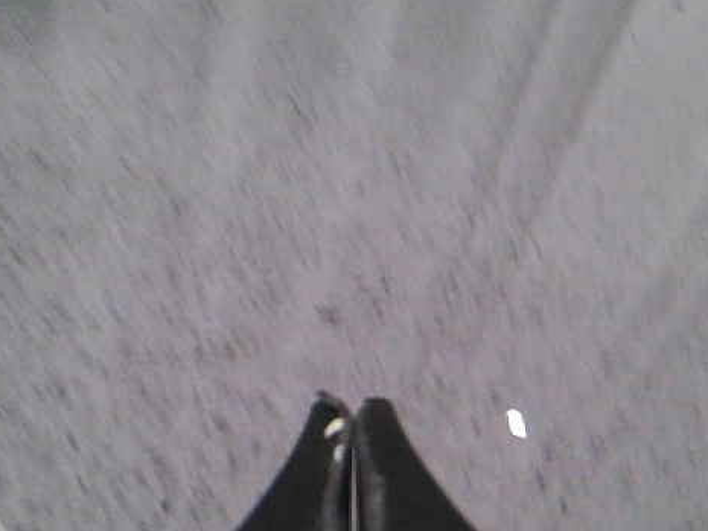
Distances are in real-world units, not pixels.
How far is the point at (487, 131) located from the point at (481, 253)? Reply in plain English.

The distance is about 8.4 cm.

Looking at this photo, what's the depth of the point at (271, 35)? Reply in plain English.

I'd estimate 33.6 cm.

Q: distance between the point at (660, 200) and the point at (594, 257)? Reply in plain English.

Close to 5.8 cm.

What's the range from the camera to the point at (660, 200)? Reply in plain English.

The depth is 29.0 cm.

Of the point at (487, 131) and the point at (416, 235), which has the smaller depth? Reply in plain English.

The point at (416, 235) is nearer the lens.

